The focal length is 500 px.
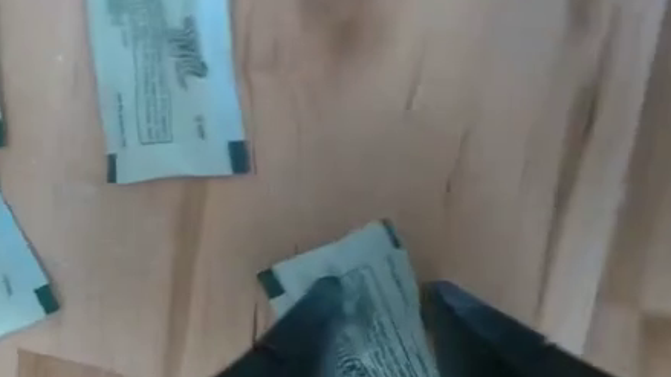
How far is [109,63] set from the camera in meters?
0.101

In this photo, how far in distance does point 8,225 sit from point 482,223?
10.0 cm

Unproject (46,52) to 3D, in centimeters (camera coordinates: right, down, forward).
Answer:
(-5.9, -2.8, 10.3)

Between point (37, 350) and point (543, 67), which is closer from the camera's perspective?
point (543, 67)

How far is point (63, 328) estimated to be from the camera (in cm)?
10.9

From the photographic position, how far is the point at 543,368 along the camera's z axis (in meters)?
0.066

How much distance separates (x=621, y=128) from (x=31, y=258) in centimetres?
12.1

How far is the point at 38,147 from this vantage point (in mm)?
105

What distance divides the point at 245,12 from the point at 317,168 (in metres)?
0.032

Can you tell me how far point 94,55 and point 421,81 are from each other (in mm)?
65

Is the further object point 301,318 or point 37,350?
point 37,350

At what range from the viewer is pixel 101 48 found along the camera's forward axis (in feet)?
0.332

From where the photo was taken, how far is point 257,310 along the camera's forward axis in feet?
0.333

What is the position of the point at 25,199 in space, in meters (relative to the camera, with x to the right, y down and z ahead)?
(-0.066, 0.002, 0.107)

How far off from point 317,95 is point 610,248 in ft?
0.196

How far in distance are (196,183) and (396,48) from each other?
0.047 m

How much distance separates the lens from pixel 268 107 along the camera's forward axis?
96 millimetres

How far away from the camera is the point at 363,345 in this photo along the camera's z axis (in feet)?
0.323

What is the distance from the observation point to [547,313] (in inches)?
3.50

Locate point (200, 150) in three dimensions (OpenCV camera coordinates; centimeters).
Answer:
(-2.7, -0.7, 10.0)
